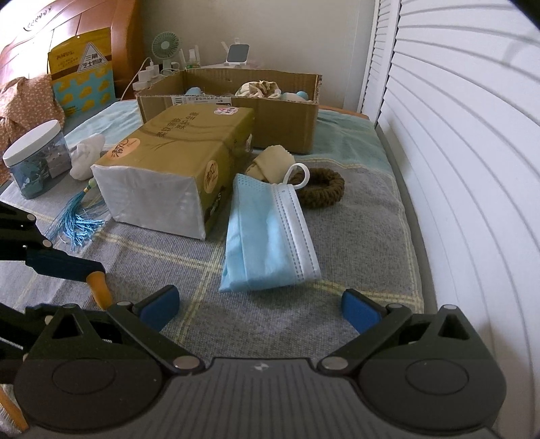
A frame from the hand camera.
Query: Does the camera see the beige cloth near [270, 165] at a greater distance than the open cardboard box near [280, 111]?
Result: No.
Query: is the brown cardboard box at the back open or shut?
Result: it's open at the top, with a few things inside.
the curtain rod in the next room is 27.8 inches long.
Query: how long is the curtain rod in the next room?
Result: the curtain rod is 27.8 inches long.
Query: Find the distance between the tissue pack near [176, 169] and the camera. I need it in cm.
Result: 14.8 centimeters.
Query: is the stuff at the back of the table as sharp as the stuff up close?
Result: it's a little softer at the back, but you can still make things out.
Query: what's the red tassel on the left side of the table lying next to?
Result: the tassel is blue, and it's by the gold and white box
